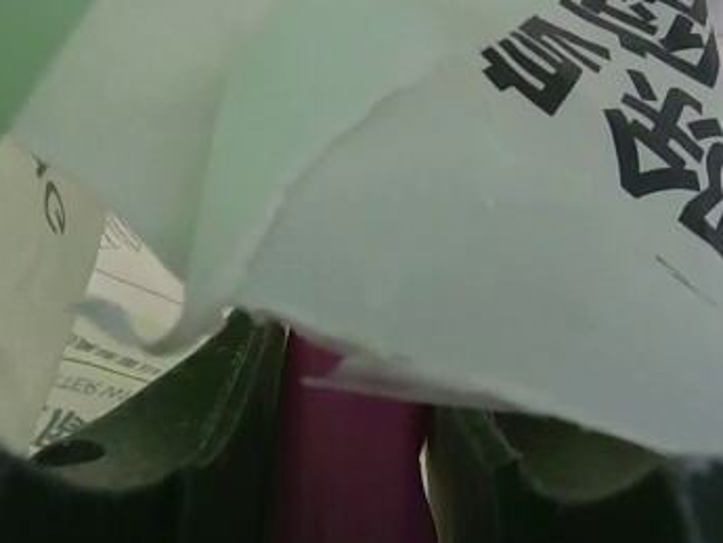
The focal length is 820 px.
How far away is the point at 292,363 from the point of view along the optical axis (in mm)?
116

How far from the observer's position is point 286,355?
0.118 m

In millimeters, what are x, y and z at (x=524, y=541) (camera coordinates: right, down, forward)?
(11, 18, 55)

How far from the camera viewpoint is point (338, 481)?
0.346 ft

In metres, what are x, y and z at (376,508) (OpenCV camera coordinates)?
(0.002, 0.029, 0.104)

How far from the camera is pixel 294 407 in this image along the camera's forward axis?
0.111 metres

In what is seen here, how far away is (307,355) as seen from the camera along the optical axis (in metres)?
0.117

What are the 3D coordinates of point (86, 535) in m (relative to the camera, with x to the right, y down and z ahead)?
(-0.015, 0.015, 0.047)

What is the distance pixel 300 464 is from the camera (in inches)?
4.18

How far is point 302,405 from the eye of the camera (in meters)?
0.111

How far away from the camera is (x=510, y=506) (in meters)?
0.062

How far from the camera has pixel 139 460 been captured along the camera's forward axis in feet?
0.241
